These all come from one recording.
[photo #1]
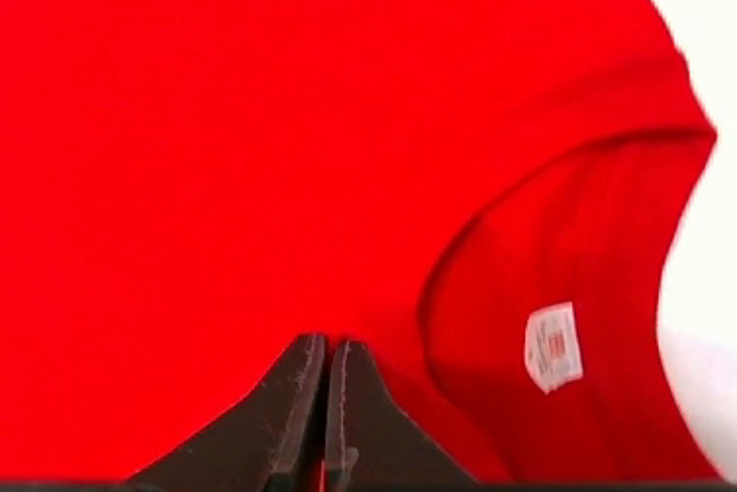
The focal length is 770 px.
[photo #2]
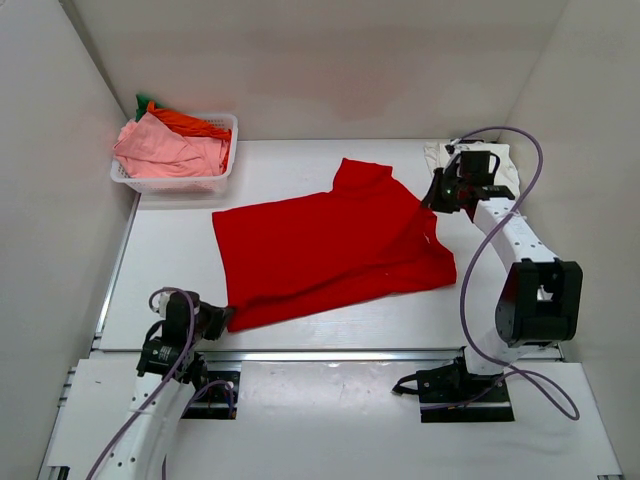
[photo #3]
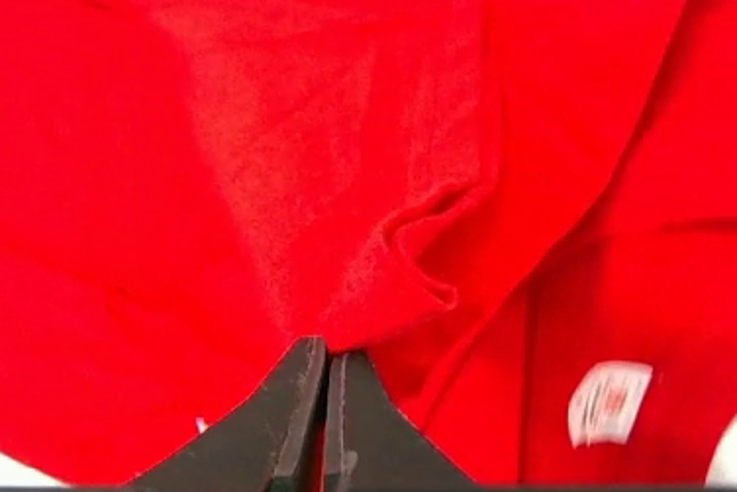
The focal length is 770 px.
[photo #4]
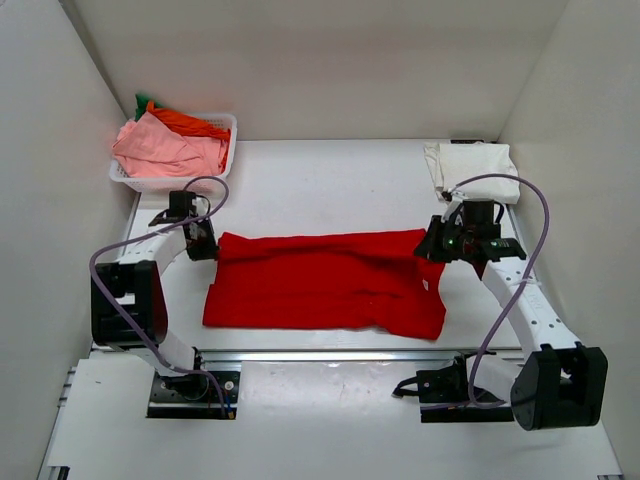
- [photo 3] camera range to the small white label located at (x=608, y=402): 252 mm
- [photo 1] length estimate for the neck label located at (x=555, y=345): 28 mm
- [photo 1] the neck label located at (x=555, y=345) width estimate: 20 mm
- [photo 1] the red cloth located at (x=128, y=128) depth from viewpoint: 320 mm
